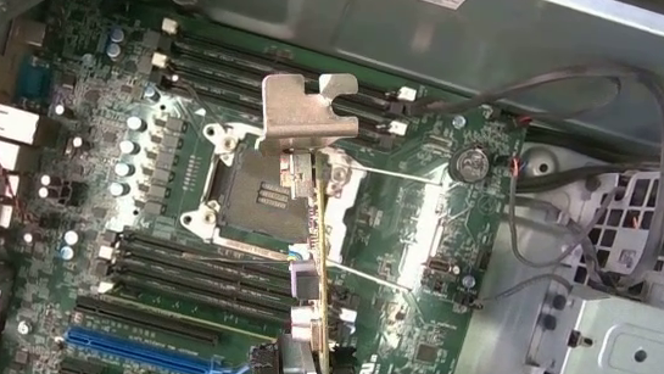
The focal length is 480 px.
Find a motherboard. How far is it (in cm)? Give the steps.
Location: (158, 232)
Edge pixels: (10, 233), (463, 337)
Size in pixels = √((463 - 10)² + (337 - 233)²) = 465 px
True size ≈ 29.1 cm
Distance = focal length × true size / size in pixels = 480 × 29.1 / 465 = 30.0 cm
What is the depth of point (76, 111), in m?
0.290
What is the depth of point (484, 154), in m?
0.294
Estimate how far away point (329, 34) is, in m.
0.263
